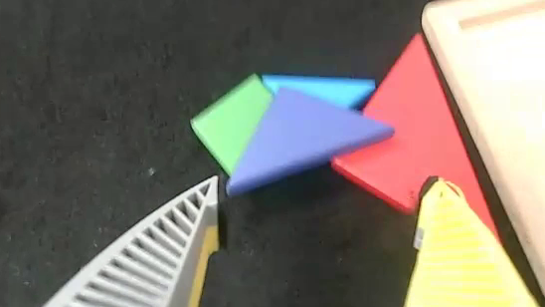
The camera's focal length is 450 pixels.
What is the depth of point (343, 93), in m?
0.19
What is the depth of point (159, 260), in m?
0.10
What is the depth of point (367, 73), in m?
0.20
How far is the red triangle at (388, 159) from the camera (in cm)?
17.3
